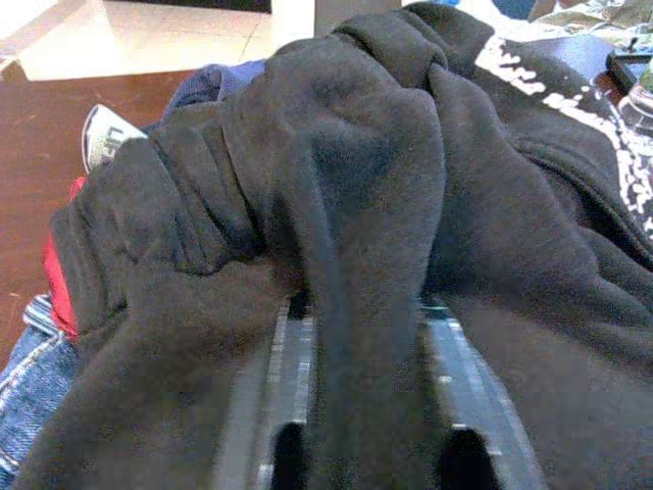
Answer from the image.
Would the spot at pixel column 183, row 402 be more than 200 mm from the camera in this shot? -> No
What's the depth to the black fabric @ column 347, row 154, in millimetres? -> 97 mm
Give me the depth of the spot at pixel column 209, row 257. (Unit: millimetres) -> 114 mm
Find the depth of the spot at pixel column 124, row 467. (Unit: millimetres) -> 87 mm
Please report the distance between the lens and the spot at pixel column 264, row 262. (Unit: millimetres) -> 116 mm
I want the depth gap: how far behind the spot at pixel column 445, row 466 is the spot at pixel column 522, row 250, in millimetres? -> 35 mm
Compute the depth of the spot at pixel column 126, row 457 in camera coordinates. (Unit: millimetres) -> 88 mm
